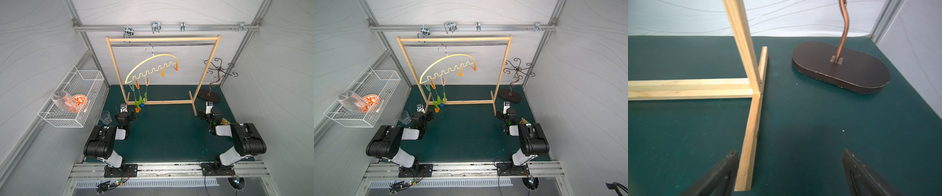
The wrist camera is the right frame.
Would the jaws have to travel up or down in the wrist-cam image to be aimed directly at the stand @ (840, 68)? Answer: up
How far past the fingertips, in the pointing direction, is the stand @ (840, 68)? Answer: approximately 7.5 in
